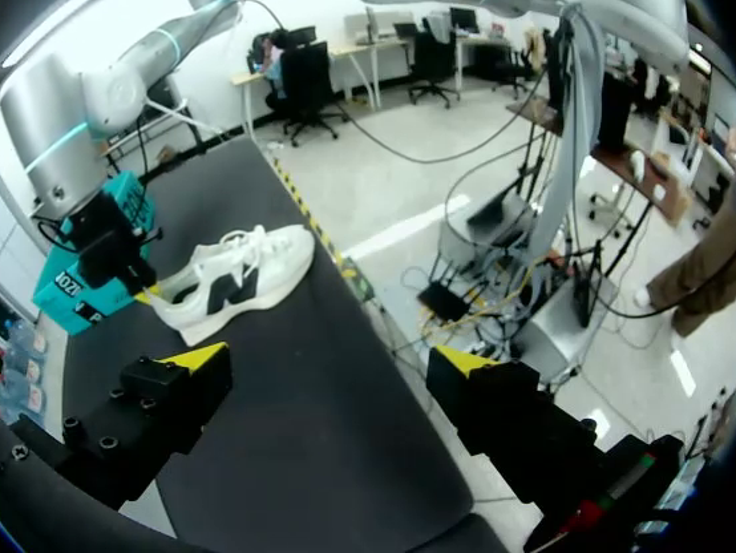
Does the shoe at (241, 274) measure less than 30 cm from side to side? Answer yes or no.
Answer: Yes
